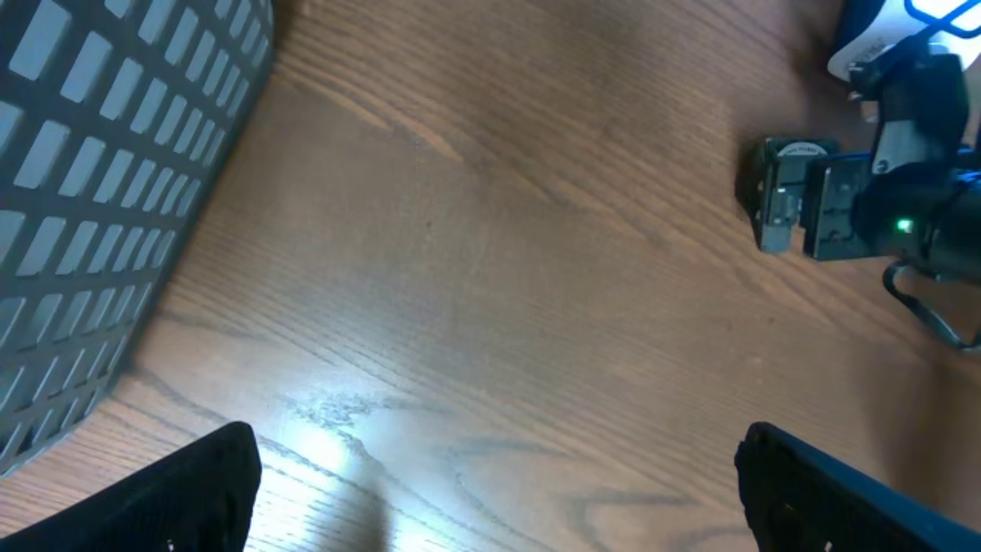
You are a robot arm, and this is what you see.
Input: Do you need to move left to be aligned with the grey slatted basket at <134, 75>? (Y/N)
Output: Y
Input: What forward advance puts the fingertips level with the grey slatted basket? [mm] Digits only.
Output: 159
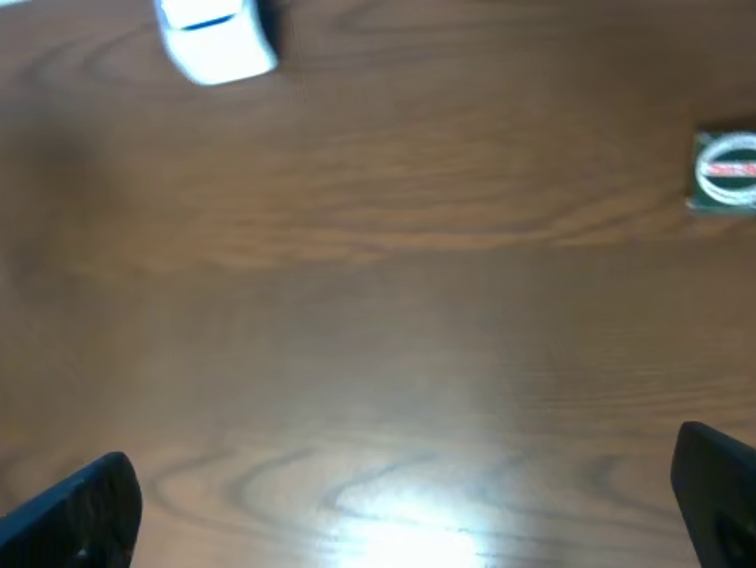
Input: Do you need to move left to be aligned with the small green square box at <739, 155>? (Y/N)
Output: N
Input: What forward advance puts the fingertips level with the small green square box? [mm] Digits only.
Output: 349
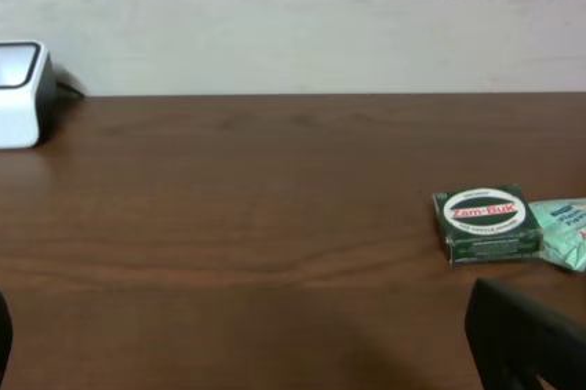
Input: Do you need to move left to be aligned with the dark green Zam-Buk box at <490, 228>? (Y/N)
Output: N
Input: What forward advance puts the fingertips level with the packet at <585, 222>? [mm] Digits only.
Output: 220
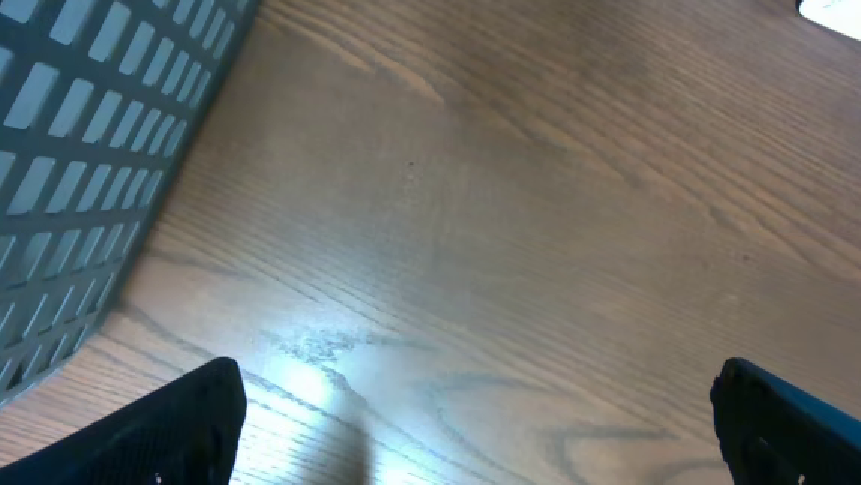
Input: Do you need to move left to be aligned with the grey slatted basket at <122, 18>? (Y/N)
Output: Y
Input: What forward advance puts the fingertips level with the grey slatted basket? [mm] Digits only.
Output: 159
